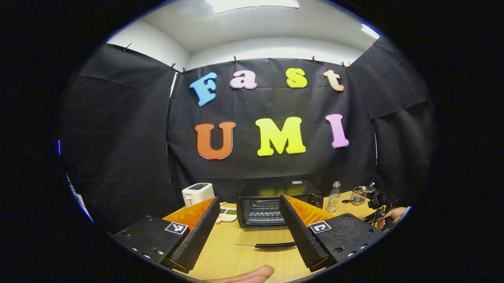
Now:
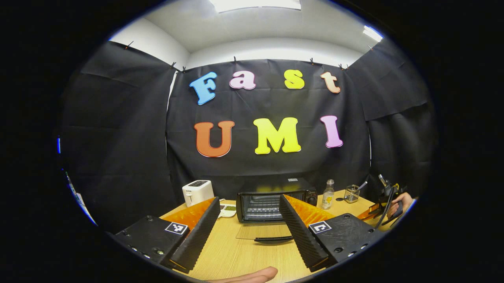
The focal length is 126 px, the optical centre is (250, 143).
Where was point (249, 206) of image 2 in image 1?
[251, 211]
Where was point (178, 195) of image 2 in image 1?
[179, 199]
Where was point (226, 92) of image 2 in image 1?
[227, 92]
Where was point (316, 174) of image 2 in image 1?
[322, 176]
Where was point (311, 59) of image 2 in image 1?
[312, 58]
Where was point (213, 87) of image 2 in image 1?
[213, 87]
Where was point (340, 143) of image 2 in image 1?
[346, 142]
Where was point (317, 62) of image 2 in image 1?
[319, 60]
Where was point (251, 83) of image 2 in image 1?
[252, 82]
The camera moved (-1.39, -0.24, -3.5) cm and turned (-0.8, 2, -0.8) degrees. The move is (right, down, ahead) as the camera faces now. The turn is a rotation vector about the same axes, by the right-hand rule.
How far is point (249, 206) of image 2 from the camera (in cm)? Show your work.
In image 1: (251, 211)
Lens distortion: too large to triangulate
Depth by eye ≈ 56.0 cm
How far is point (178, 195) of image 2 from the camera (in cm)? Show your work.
In image 1: (179, 199)
Lens distortion: too large to triangulate
Depth by eye ≈ 90.0 cm
